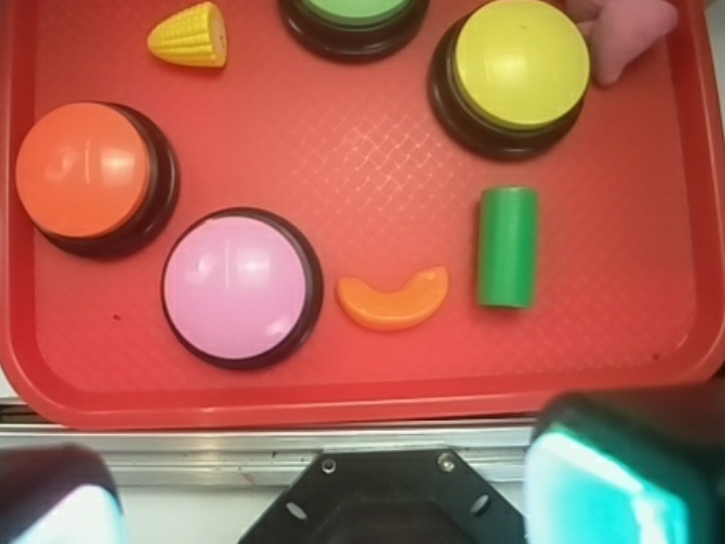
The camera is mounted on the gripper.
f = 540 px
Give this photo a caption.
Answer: Colourful buttons and toys on a red tray
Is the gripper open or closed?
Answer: The gripper is open, with its two fingers wide apart.
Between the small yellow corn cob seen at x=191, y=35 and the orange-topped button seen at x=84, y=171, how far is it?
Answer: 9.4 centimeters.
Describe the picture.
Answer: A red tray seen from above holds several coloured round buttons, a toy corn cob, a green cylinder, a curved orange piece and a pink soft object, with gripper fingers at the bottom edge.
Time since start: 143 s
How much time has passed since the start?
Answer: 143 seconds
